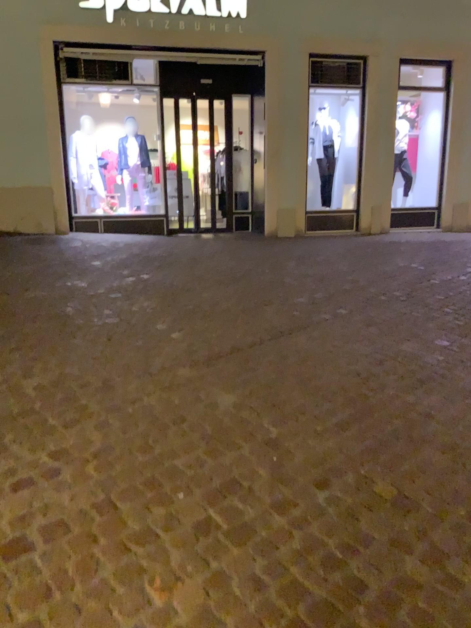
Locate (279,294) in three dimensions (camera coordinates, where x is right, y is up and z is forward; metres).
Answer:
(0.40, 0.11, 4.61)

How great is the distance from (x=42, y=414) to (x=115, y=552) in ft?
3.29

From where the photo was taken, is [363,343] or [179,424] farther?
[363,343]

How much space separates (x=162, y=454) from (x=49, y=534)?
1.98 ft

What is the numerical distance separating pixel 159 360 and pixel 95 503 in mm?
1323

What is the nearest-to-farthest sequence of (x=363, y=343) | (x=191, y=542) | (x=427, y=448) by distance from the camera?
1. (x=191, y=542)
2. (x=427, y=448)
3. (x=363, y=343)

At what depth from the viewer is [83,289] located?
14.8 feet

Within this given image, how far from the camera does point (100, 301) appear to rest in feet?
13.9

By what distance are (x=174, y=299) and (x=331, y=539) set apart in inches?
109

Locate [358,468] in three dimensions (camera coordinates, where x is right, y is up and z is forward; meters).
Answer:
(0.54, -0.71, 2.30)

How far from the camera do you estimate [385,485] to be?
7.21 feet

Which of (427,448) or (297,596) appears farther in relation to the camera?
(427,448)

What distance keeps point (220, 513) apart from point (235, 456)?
37cm

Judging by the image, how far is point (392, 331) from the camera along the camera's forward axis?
3.89 m

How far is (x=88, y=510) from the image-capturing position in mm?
1957

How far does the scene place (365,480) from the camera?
2.22m

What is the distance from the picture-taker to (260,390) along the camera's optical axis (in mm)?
2957

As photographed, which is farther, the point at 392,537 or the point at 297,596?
the point at 392,537

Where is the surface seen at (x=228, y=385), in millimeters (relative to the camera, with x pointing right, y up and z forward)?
(-37, -447, 2996)

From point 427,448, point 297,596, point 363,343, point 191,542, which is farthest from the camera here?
point 363,343

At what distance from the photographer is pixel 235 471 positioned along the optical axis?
7.33 feet

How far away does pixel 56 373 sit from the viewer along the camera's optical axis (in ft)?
9.83

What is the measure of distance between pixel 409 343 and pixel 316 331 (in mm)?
658
